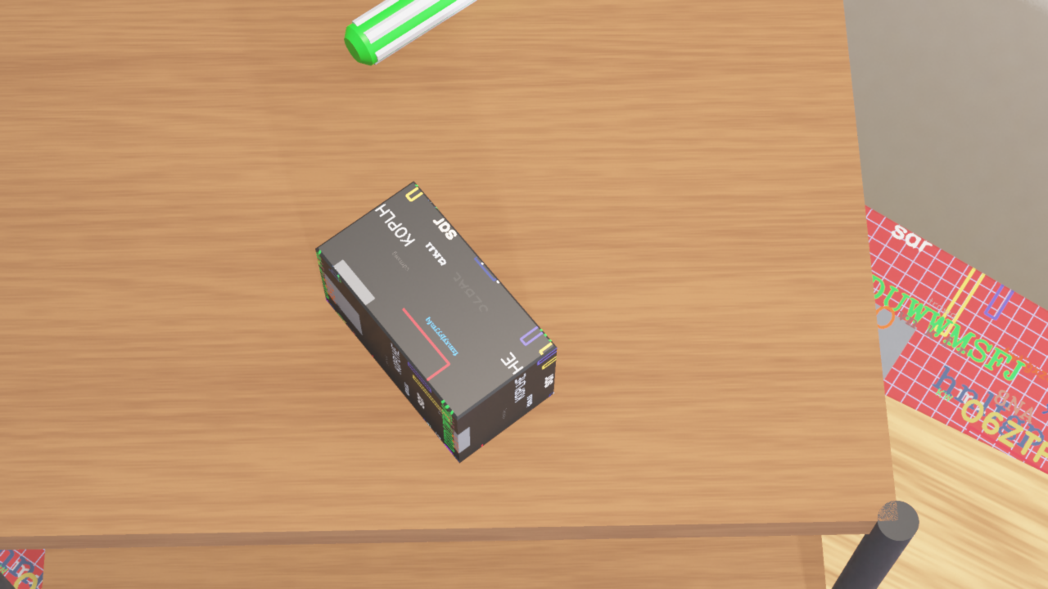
| the surface at 1021,337 compared to the box near 437,321, nearer | the box near 437,321 |
| the surface at 158,366 camera range | 642 mm |
| the surface at 395,571 distance to camera | 759 mm |
| depth of the surface at 1022,415 | 959 mm |
| range to the surface at 869,21 | 1414 mm |
| dist the box near 437,321 to the surface at 1022,415 | 457 mm |
| the surface at 158,366 to the surface at 869,21 straight line | 892 mm |
